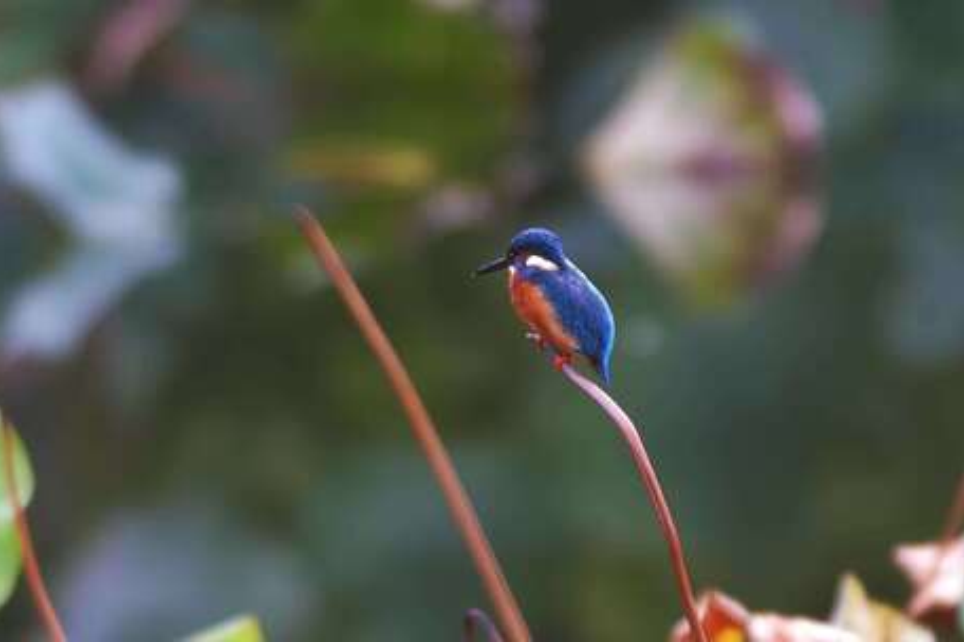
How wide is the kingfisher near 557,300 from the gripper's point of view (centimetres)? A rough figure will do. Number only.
5

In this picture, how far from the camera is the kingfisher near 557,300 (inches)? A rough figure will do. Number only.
78

